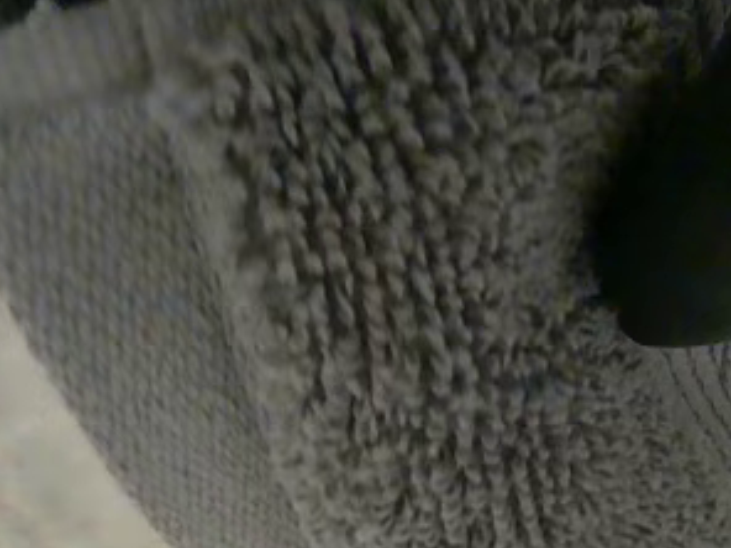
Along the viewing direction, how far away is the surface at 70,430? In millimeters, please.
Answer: ~651 millimeters
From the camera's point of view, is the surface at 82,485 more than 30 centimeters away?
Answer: yep
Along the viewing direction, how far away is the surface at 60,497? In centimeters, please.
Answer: ~65.3 centimeters
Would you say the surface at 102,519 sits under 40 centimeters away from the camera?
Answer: nope
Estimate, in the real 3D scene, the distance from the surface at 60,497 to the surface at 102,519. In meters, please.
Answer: ~0.030 meters
